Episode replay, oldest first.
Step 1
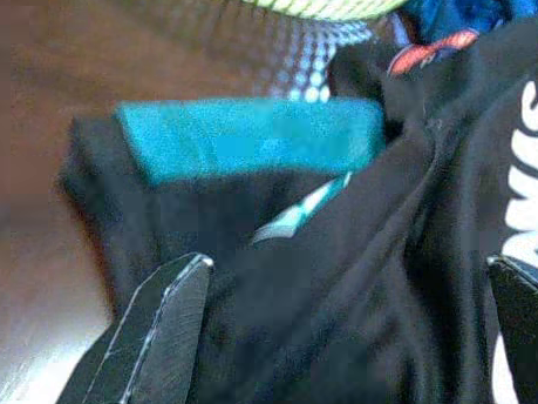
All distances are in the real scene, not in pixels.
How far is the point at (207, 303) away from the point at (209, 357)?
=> about 0.5 in
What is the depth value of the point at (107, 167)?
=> about 6.1 in
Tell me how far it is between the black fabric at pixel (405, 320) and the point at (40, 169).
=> about 4.9 in
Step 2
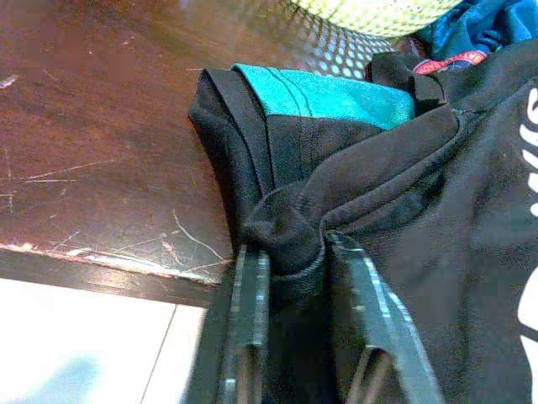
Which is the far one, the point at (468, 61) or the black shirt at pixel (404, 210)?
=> the point at (468, 61)
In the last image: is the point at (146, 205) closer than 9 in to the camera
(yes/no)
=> yes
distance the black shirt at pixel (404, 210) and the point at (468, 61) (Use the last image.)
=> about 9.1 in
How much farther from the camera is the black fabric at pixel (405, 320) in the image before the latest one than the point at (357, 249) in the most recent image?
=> 2.1 in
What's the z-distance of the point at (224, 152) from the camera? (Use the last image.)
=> about 4.9 in
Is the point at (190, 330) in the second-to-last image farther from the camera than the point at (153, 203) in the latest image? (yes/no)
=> no
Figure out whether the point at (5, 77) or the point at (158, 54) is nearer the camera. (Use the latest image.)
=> the point at (5, 77)
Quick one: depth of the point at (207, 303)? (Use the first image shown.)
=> about 4.7 in
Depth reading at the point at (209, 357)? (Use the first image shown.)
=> about 4.4 in
